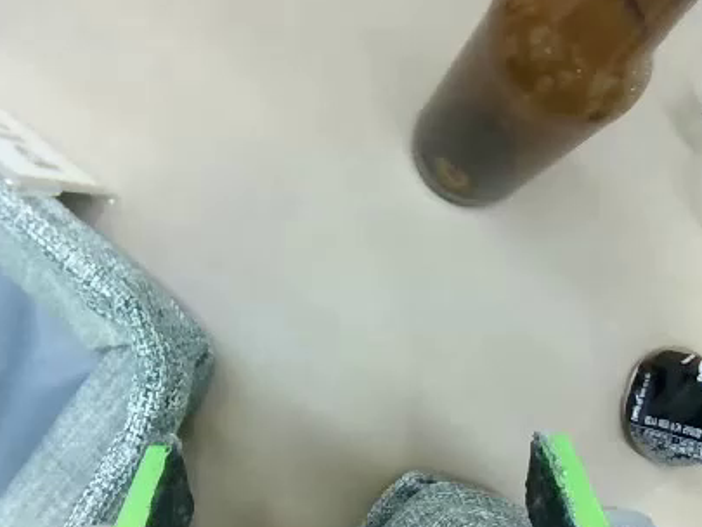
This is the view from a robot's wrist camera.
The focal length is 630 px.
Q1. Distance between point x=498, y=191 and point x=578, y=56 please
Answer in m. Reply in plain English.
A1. As the crow flies, point x=498, y=191 to point x=578, y=56 is 0.093 m.

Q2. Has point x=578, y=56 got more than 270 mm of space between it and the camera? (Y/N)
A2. N

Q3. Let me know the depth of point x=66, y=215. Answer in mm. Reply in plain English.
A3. Point x=66, y=215 appears at a camera distance of 183 mm.

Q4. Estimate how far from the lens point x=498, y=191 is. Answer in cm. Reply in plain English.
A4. Point x=498, y=191 is at a depth of 25.2 cm.

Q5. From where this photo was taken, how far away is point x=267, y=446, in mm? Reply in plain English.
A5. The camera sees point x=267, y=446 at a depth of 245 mm.

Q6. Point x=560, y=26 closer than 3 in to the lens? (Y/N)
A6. N

